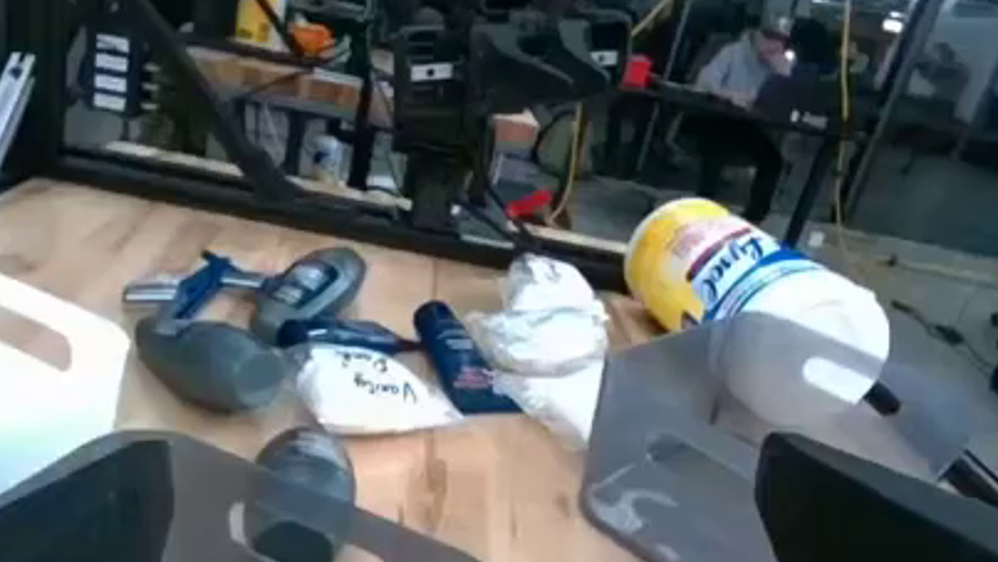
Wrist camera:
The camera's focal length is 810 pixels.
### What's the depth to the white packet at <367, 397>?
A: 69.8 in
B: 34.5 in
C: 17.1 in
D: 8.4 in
C

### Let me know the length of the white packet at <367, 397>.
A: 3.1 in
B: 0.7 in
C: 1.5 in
A

